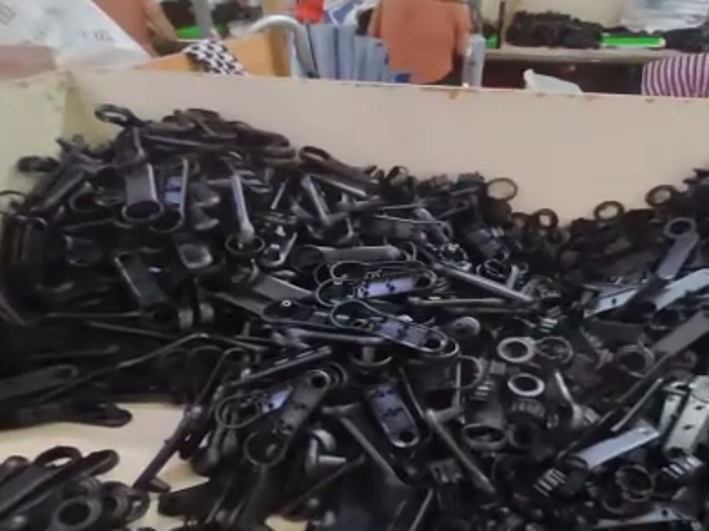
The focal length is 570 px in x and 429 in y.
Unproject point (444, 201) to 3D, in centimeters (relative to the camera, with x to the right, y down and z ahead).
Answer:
(9.2, -8.0, 57.8)

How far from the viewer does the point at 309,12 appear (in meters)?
2.875

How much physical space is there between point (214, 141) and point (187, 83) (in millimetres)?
111

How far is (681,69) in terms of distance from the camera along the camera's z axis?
87.10 inches

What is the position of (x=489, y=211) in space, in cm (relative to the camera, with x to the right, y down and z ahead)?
(13.7, -6.8, 58.2)

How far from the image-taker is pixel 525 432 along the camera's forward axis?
40.6 centimetres

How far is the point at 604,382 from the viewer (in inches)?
16.15

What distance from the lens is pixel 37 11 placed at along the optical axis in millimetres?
745

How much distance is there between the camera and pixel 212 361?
48.0cm

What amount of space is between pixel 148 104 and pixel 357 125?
209 mm

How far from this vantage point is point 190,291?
513mm

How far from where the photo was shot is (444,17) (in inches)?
89.41

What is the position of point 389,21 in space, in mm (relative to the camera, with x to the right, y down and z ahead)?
(146, -1166, 2311)

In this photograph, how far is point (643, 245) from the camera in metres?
0.543
